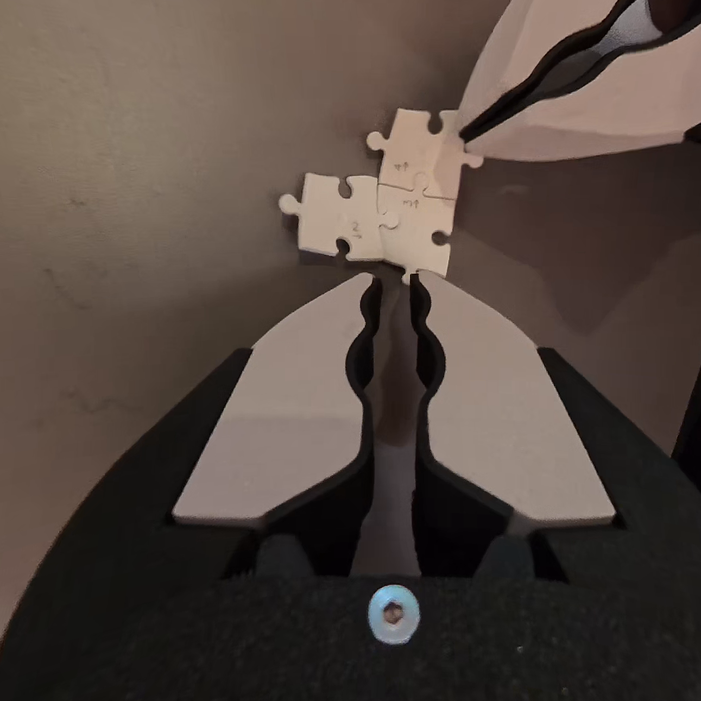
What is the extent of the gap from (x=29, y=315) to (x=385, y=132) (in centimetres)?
11.5

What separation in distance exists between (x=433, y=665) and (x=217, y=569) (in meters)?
0.03

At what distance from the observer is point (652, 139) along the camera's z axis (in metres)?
0.10

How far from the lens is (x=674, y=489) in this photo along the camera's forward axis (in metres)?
0.06

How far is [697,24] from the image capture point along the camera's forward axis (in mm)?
83

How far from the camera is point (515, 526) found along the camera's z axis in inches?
2.47

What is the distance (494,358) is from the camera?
0.09 meters

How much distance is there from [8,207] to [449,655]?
0.13 meters

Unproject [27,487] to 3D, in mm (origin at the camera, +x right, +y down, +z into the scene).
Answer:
(-78, 32, 123)

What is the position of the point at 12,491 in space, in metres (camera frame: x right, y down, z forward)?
(-0.080, 0.033, 0.122)

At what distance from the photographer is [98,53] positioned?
0.386ft

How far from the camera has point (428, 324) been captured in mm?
99

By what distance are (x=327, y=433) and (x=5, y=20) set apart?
0.425 ft

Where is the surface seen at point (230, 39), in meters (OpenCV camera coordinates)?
(-0.034, -0.092, 0.126)

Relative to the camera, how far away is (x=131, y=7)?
119mm

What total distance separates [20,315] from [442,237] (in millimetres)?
123

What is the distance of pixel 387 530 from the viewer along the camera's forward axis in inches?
6.07

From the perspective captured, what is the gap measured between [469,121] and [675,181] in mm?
143
